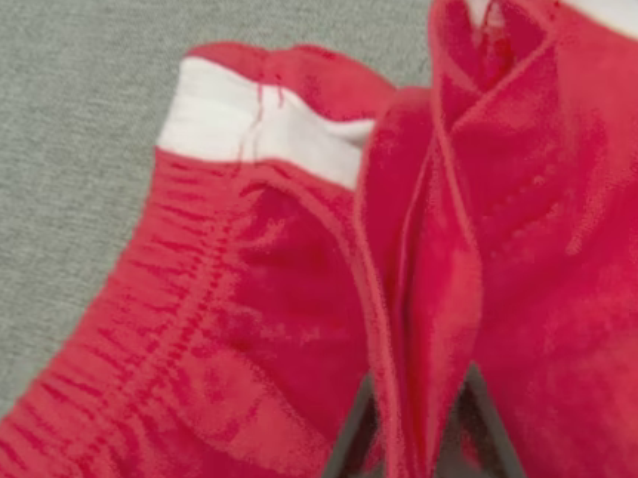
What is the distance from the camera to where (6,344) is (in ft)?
0.616

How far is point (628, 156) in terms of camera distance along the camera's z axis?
13.9 cm

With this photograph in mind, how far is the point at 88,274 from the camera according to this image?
0.627ft

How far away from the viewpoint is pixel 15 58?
246 millimetres
